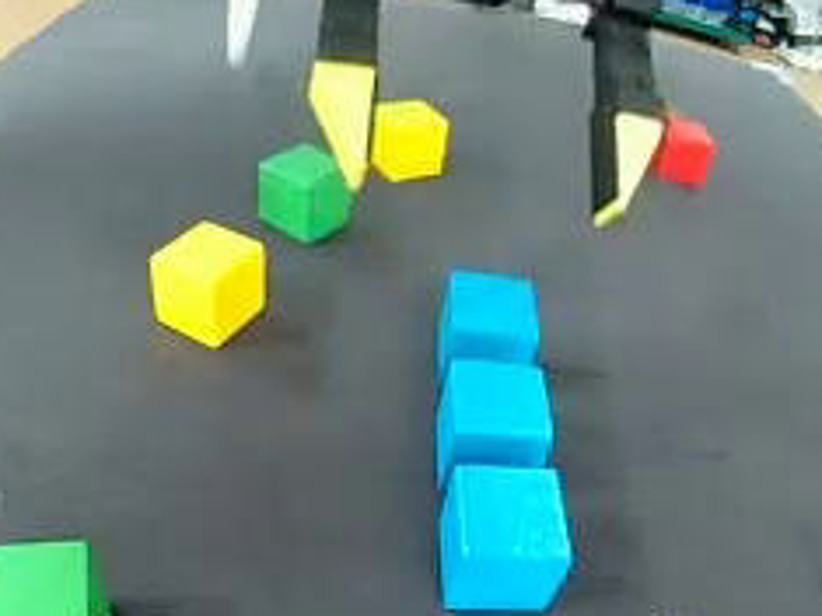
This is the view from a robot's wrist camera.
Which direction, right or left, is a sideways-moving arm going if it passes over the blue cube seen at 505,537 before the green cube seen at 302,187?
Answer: left
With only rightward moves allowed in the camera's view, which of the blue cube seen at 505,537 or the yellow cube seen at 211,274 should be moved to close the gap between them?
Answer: the yellow cube
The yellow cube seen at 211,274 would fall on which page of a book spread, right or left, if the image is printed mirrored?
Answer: right
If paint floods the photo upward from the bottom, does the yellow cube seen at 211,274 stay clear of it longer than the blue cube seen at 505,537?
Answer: yes
